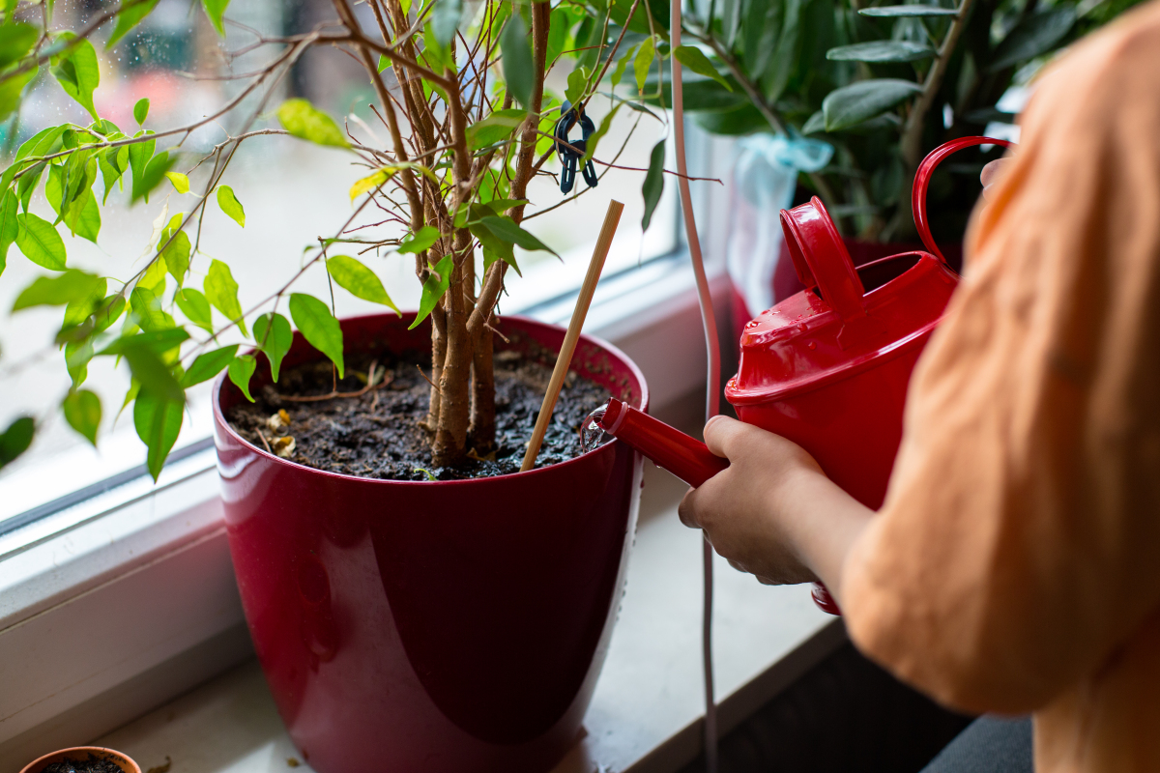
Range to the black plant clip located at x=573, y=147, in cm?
Approximately 59.9 centimeters.
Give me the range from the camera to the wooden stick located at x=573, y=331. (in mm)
Close to 662 millimeters.
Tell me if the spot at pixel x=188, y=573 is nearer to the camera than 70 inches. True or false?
True
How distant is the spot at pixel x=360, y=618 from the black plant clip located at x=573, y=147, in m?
Best guess: 0.279 meters.
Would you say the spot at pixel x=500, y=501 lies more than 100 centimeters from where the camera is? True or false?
False
